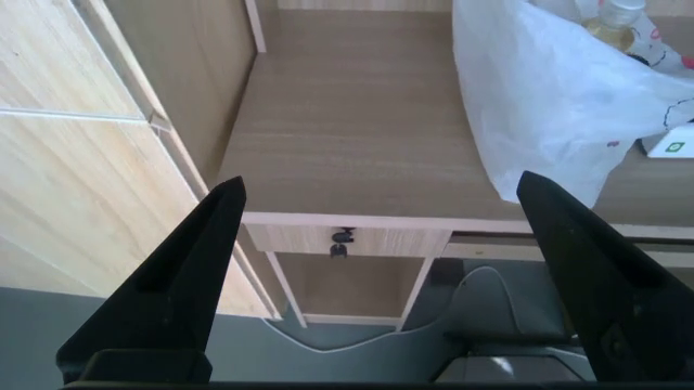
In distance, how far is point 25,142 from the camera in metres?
0.430

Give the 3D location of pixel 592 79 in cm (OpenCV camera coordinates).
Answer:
(22.1, -11.2, 31.6)

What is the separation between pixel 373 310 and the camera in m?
0.971

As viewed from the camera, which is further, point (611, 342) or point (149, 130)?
point (149, 130)

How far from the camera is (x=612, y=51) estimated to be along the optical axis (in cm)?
30.4

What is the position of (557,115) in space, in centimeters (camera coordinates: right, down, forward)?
(20.4, -8.6, 34.0)

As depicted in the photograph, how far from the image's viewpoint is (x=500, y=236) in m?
0.523

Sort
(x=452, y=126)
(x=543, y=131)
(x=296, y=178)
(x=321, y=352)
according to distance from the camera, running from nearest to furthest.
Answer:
(x=543, y=131) < (x=296, y=178) < (x=452, y=126) < (x=321, y=352)

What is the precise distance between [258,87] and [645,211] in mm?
559

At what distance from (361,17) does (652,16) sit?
0.558 m

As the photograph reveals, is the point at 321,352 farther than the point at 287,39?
Yes

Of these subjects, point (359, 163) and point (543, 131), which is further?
point (359, 163)

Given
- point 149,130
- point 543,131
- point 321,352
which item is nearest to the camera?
point 543,131

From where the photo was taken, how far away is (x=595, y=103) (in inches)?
12.87

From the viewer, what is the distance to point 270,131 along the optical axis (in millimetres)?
515

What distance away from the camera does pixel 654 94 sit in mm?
320

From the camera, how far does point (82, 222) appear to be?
601mm

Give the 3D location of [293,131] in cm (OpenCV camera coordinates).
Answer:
(-7.2, -10.5, 51.5)

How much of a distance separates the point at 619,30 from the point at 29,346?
4.962ft

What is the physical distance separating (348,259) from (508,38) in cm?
78.4

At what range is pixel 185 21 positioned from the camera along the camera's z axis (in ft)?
1.358

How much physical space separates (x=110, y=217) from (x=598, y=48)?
66.4 centimetres

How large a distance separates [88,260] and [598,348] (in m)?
0.895
